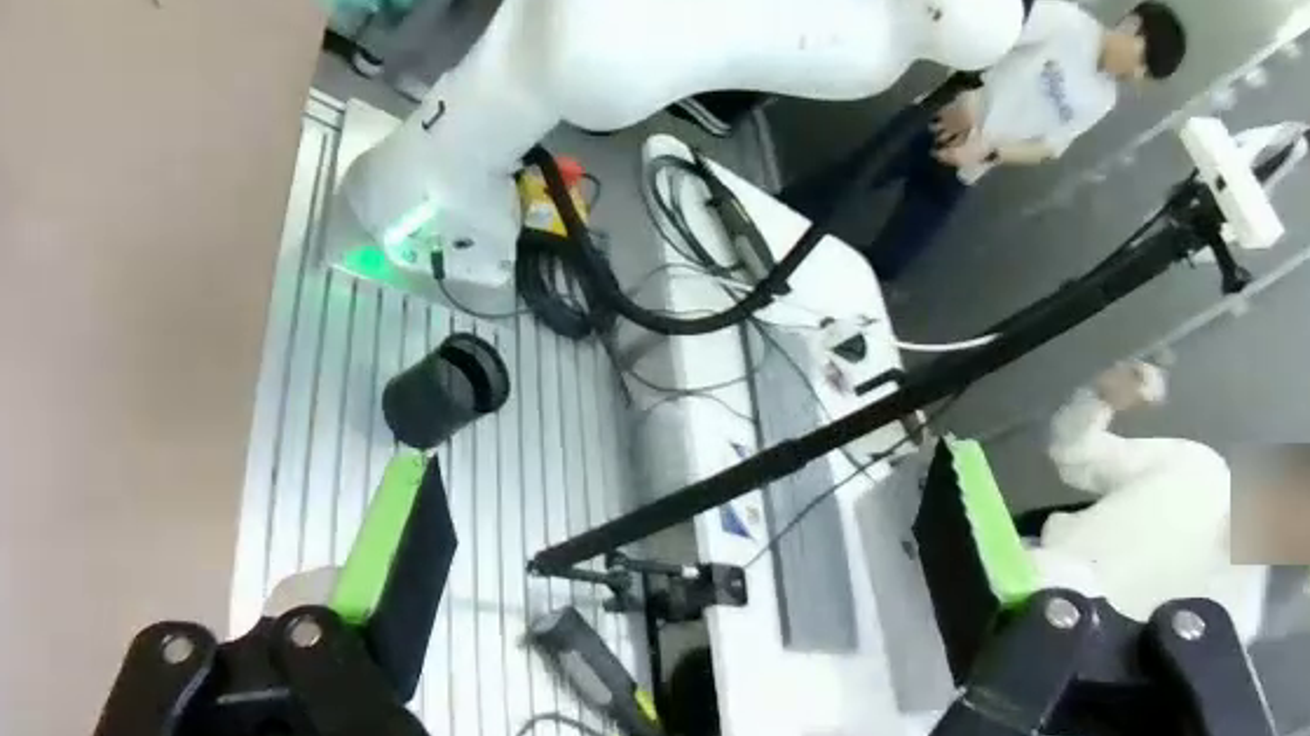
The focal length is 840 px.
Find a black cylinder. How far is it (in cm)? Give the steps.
Location: (444, 392)
Edges: (391, 428), (498, 356)
Size in the image = √((498 − 391)² + (428 − 356)²) = 129 px
True size ≈ 10.6 cm
Distance from the camera = focal length × true size ÷ size in the image = 840 × 10.6 ÷ 129 = 69.0 cm
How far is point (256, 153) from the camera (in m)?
0.682
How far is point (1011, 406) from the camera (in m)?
2.214
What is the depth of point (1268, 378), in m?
1.727
